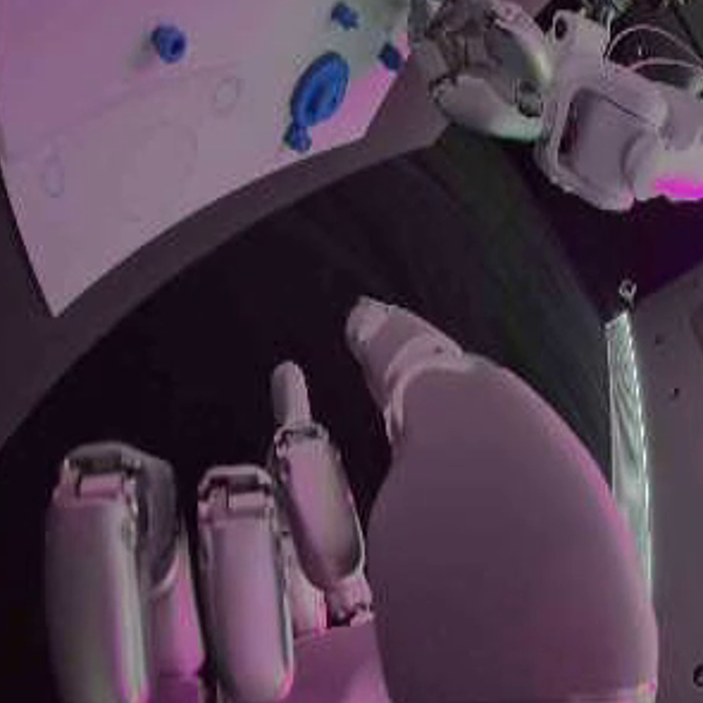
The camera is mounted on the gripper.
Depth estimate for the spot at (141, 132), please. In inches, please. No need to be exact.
Around 6 in.

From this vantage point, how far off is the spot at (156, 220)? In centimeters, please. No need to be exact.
Around 22 cm.

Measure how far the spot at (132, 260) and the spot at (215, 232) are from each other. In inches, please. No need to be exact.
Around 4 in.

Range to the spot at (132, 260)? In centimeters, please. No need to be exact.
Around 25 cm.

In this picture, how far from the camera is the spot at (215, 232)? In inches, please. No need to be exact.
Around 13 in.

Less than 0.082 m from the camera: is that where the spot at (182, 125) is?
No.

